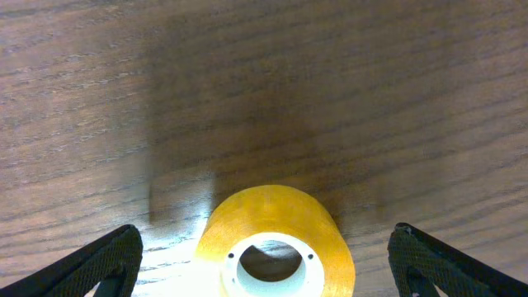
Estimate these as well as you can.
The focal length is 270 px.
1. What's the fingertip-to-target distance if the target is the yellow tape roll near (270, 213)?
Approximately 1.6 cm.
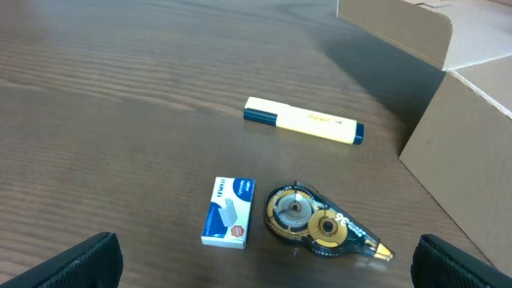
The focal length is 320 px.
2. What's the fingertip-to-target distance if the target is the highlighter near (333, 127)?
Approximately 22.1 cm.
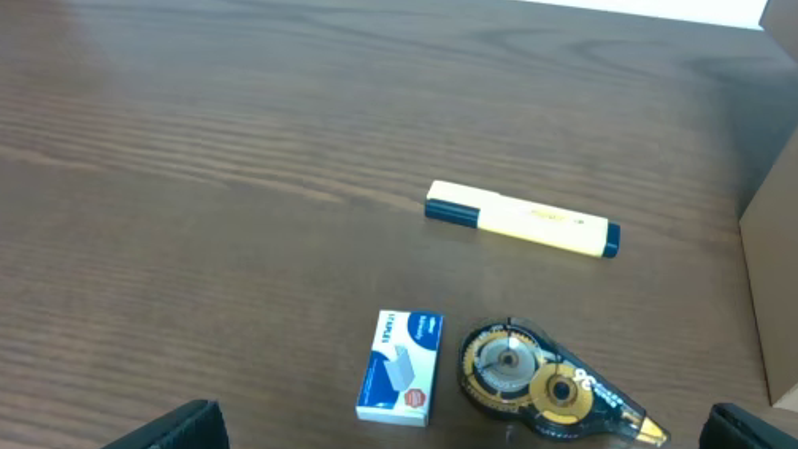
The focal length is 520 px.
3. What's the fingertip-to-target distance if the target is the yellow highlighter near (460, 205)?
Approximately 22.1 cm.
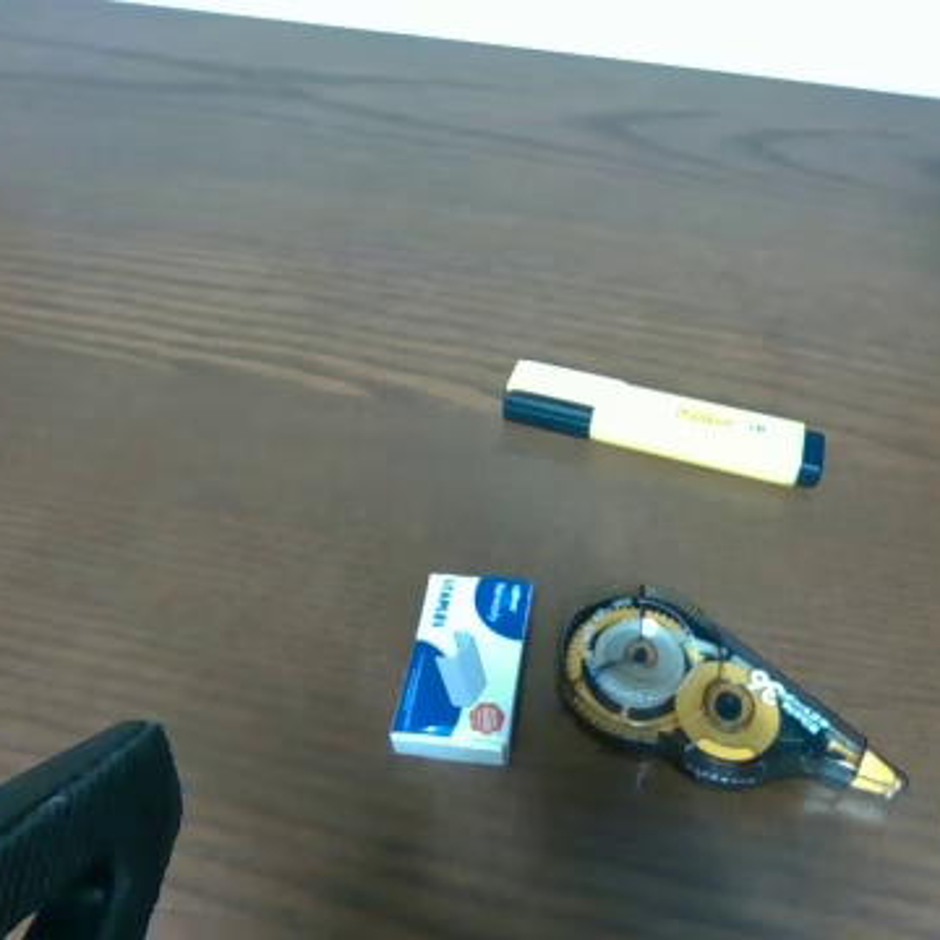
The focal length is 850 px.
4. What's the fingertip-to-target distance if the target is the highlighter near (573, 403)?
Approximately 22.1 cm.
